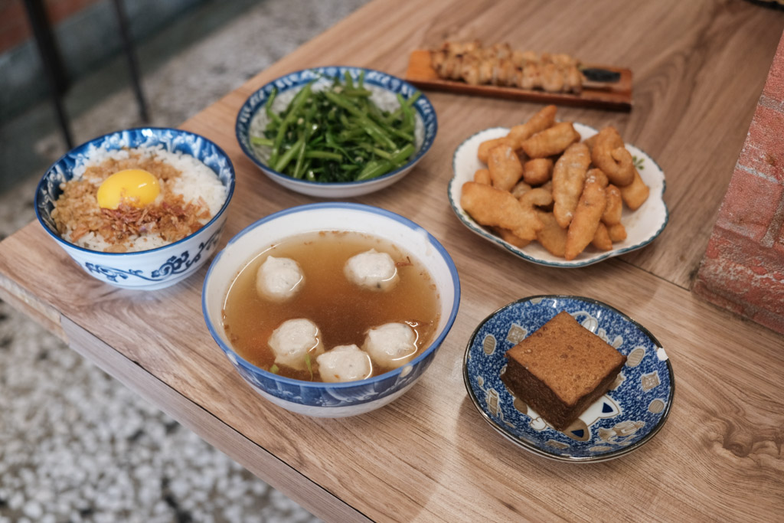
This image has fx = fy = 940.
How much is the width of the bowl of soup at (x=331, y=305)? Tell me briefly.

Around 157 mm across.

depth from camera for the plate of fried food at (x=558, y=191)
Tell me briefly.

Around 658 mm.

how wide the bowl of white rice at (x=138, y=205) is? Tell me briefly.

132 mm or so.

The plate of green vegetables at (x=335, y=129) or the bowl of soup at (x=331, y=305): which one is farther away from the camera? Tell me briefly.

It would be the plate of green vegetables.

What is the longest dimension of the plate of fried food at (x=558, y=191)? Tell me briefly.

Somewhere around 153 mm.

